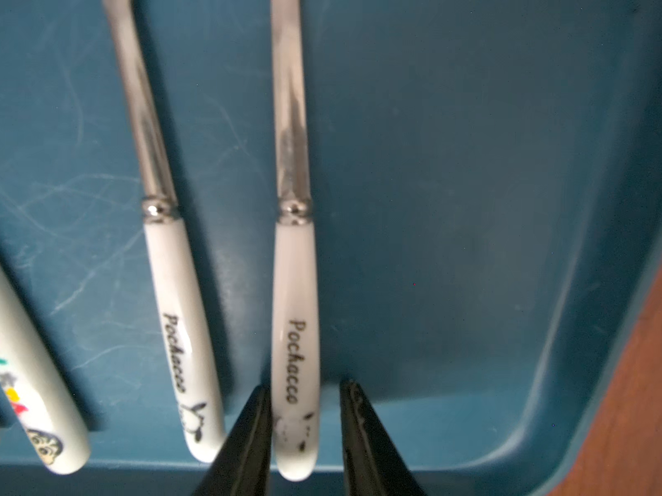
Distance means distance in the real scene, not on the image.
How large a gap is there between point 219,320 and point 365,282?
47 mm

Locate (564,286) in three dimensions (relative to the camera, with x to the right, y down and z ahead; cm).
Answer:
(6.6, 1.0, 8.4)

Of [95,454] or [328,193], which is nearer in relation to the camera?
[328,193]

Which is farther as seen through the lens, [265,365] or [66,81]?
[265,365]

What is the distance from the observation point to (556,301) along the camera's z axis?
8.6 centimetres

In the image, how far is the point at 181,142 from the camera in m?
0.066

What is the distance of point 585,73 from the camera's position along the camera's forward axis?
0.065 metres

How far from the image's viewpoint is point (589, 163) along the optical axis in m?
0.072

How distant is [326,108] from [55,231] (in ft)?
0.266

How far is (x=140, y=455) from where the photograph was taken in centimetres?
10.8

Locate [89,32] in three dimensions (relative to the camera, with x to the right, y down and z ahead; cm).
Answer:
(-5.3, -4.4, 5.7)

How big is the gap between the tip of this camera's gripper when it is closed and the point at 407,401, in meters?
0.032

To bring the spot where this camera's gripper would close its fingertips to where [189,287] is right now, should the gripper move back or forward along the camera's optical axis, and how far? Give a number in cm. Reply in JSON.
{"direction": "back", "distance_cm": 2.1}

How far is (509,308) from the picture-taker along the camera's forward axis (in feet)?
0.283

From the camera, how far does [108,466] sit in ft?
0.364

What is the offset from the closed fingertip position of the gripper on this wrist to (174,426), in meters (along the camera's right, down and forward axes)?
(-0.053, 0.013, 0.006)

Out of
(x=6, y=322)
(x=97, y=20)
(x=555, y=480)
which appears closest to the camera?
(x=97, y=20)

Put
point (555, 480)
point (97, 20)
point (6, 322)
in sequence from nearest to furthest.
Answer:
point (97, 20) → point (6, 322) → point (555, 480)

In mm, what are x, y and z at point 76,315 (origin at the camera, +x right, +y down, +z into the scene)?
(-81, 20, 83)

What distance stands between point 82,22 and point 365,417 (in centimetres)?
11.4

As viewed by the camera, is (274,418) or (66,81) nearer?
(66,81)

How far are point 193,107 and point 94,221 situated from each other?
0.136 feet

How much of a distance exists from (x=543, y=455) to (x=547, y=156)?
0.095 m

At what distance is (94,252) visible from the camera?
0.075 meters

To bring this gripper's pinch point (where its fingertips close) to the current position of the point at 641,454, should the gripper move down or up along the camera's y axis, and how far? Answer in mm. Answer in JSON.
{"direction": "down", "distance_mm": 22}

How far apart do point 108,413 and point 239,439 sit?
0.222 feet

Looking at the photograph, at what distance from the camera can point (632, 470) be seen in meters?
0.116
